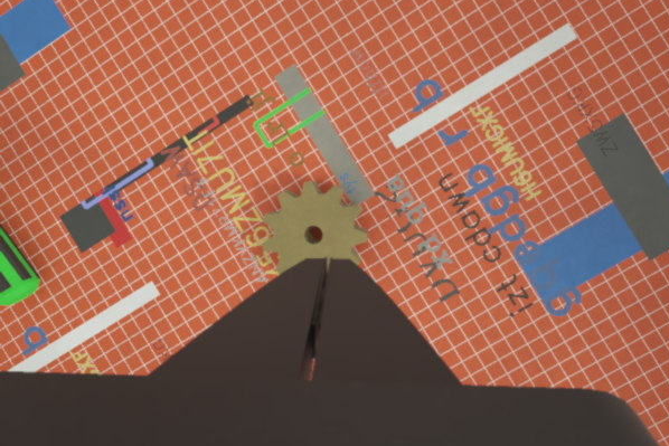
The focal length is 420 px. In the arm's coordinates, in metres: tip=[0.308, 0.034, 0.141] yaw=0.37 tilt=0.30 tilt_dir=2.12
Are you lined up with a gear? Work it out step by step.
Gear: pixel (318, 214)
Spot straight below the gripper: (352, 230)
Error right in the picture: about -0.018 m
Error up in the picture: about 0.008 m
Picture right, in the arm's axes = (cos(yaw), sin(yaw)) = (cos(0.37), sin(0.37)) = (0.932, 0.362)
Picture up, in the arm's axes = (-sin(yaw), cos(yaw)) = (-0.362, 0.932)
Move = error right * picture right + error up * picture up = -0.018 * (0.932, 0.362) + 0.008 * (-0.362, 0.932) = (-0.020, 0.001) m
Goal = tip + move = (0.308, 0.034) + (-0.020, 0.001) = (0.288, 0.035) m
Distance to move = sqrt((-0.020)^2 + 0.001^2) = 0.02002 m
Lined up (within 0.02 m)? 0.02002 >= 0.02, so no
